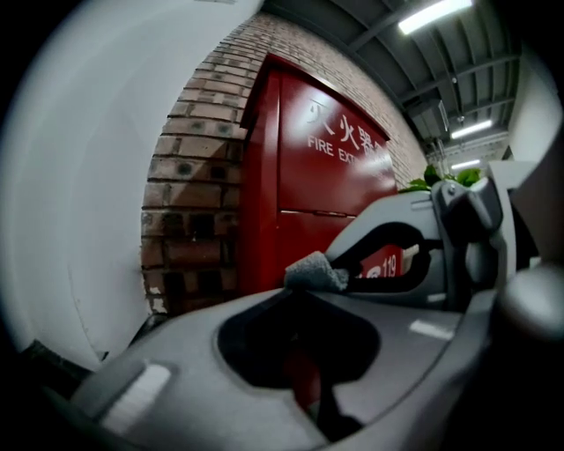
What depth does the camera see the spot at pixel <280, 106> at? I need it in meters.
About 0.124 meters from the camera.
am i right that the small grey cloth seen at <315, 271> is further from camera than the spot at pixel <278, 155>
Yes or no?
no
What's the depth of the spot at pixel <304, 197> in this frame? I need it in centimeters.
Roughly 12.7 centimeters from the viewpoint.
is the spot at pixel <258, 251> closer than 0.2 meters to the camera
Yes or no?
yes
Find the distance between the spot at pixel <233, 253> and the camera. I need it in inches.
I'd estimate 10.8 inches.
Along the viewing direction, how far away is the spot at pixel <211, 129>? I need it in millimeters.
Its depth is about 264 millimeters.
